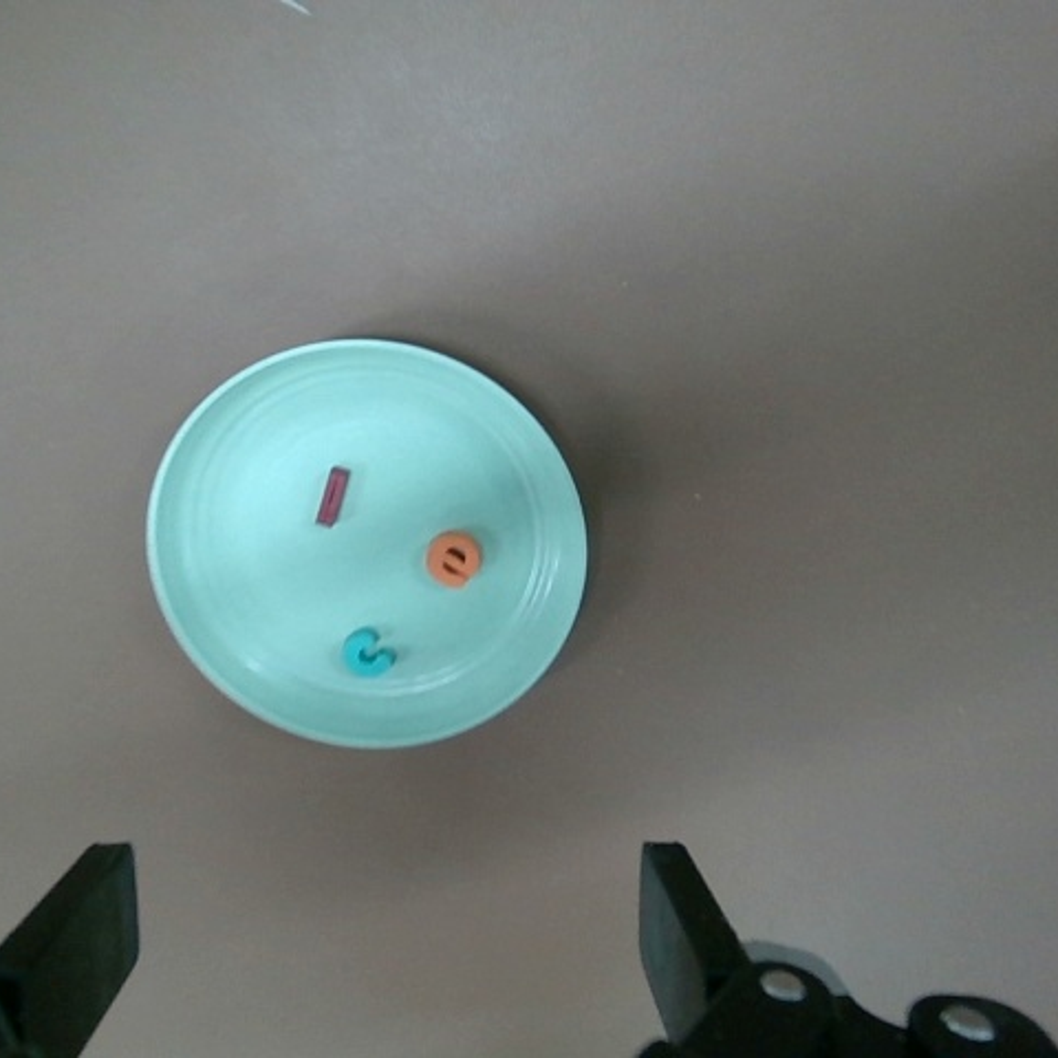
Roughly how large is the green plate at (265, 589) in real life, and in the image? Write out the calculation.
Actual size ≈ 19.6 cm
Edges: (148, 543), (585, 543)
Size in pixels = 585 - 148 = 437 px
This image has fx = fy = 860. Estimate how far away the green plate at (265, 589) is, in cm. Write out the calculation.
Distance = focal length · actual size / size in pixels = 860 · 19.6 / 437 = 38.6 cm
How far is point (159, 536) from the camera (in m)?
0.384
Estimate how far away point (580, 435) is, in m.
0.388
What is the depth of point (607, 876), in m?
0.473
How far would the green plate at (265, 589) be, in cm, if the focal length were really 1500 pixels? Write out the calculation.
Distance = focal length · actual size / size in pixels = 1500 · 19.6 / 437 = 67.3 cm
